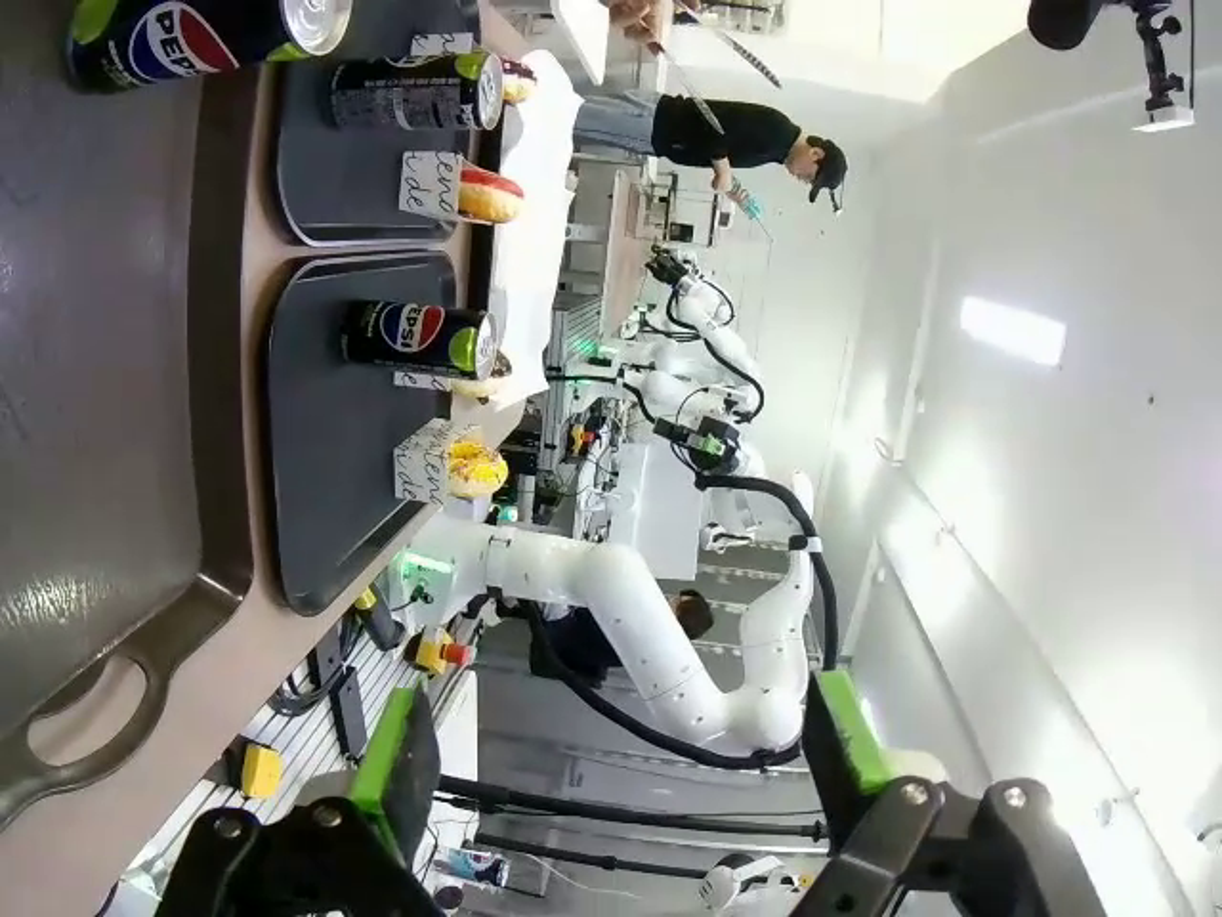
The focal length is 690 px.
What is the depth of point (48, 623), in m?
0.230
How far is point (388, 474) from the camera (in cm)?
62.7
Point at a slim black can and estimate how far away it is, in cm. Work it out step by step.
Location: (405, 335)
Edges: (416, 369), (423, 306)
Size in the image = sqrt((423 - 416)^2 + (369 - 306)^2) = 63 px
Physical size: about 4.6 cm
Distance from the camera = focal length * physical size / size in the image = 690 * 4.6 / 63 = 50.4 cm
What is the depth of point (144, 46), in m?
0.168
